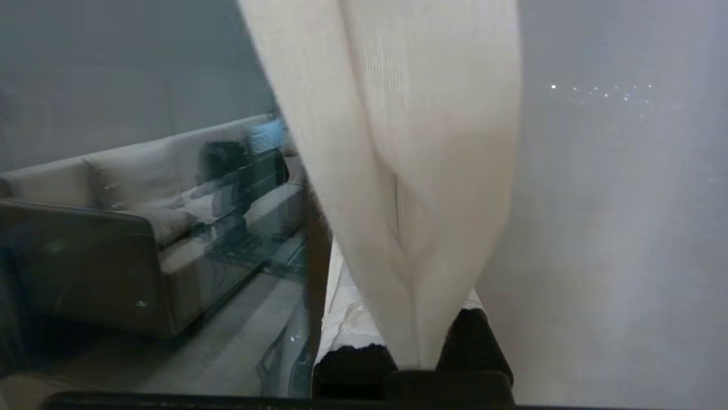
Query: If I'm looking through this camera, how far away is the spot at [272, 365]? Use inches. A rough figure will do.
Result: It's roughly 61 inches from the lens.
